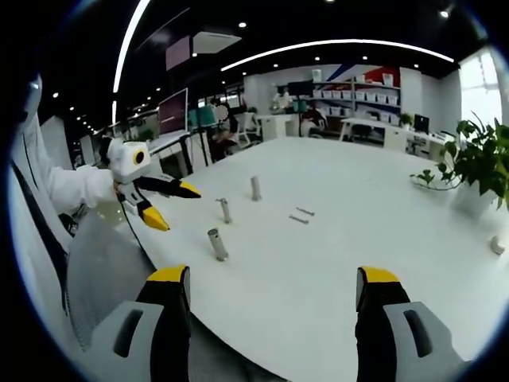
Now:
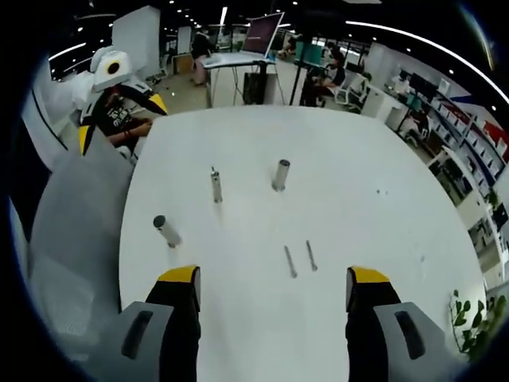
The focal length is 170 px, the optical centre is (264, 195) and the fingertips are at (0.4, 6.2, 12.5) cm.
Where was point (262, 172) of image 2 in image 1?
[241, 197]
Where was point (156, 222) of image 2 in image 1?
[211, 232]
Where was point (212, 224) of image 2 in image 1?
[235, 233]
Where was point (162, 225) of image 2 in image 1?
[216, 234]
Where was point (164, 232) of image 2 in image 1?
[215, 244]
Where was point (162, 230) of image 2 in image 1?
[216, 239]
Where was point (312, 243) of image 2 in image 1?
[301, 206]
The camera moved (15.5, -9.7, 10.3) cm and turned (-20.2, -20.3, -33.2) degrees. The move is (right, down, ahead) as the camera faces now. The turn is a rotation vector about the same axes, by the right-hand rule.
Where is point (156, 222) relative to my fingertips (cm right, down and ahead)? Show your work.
Same point in image 1: (211, 232)
Lens distortion: too large to triangulate
Depth by eye ≈ 18.7 cm
Right of the camera ≈ -14.1 cm
Down from the camera ≈ 3.5 cm
From the fingertips = (right, down, depth) - fingertips = (-14.1, 3.5, 18.7) - (0.4, 6.2, 12.5) = (-14.5, -2.7, 6.2) cm
Between the fingers? no
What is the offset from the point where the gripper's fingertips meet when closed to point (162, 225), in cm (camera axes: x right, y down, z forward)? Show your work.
Same point in image 1: (216, 234)
Lens distortion: too large to triangulate
Depth by eye ≈ 18.6 cm
Right of the camera ≈ -12.9 cm
Down from the camera ≈ 3.9 cm
From the fingertips = (right, down, depth) - fingertips = (-12.9, 3.9, 18.6) - (0.4, 6.2, 12.5) = (-13.3, -2.3, 6.1) cm
Between the fingers? no
